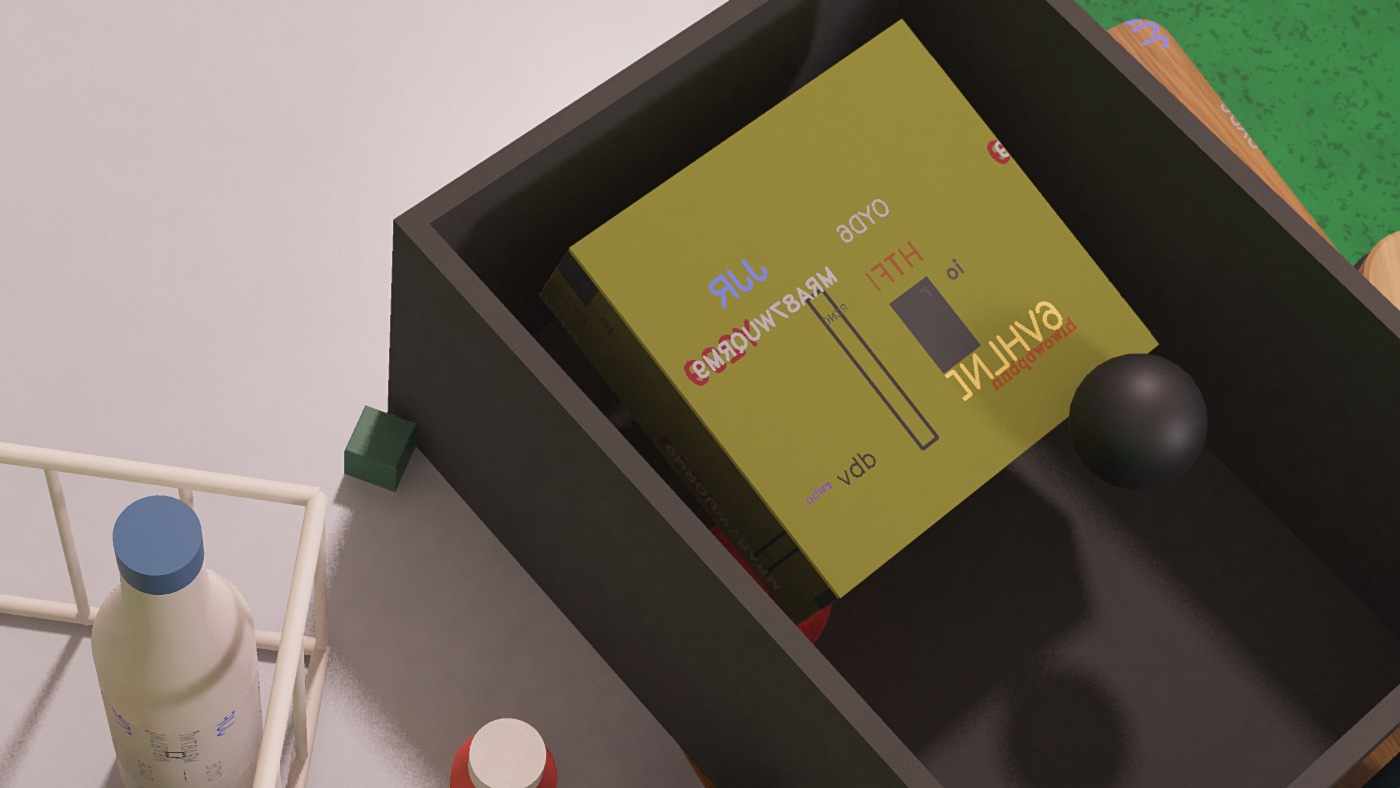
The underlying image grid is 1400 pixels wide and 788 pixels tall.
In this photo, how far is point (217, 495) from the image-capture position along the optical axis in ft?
3.730

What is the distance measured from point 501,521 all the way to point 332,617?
0.276 feet

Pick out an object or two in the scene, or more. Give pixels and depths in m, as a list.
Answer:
- bottle (176, 657): 0.925 m
- box (843, 319): 1.052 m

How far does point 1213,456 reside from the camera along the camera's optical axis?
1.204m

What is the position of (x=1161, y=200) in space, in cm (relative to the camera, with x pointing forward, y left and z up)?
(112.2, -20.1, 8.4)

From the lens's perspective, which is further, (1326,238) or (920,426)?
(1326,238)

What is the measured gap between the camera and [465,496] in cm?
114.5

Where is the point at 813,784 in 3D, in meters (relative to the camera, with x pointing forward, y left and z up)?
(1.008, -0.044, -0.153)

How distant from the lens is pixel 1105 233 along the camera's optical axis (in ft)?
3.840

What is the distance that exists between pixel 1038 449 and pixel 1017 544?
0.166 ft

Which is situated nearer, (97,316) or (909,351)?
(909,351)

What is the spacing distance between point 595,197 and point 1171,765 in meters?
0.354

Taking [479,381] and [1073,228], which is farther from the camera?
[1073,228]

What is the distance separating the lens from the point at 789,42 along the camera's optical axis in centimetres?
113.9

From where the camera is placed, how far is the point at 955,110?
109.3 centimetres

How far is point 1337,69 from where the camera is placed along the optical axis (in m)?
2.081

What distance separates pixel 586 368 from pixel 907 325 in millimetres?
187

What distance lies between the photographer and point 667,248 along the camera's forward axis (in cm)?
104.0
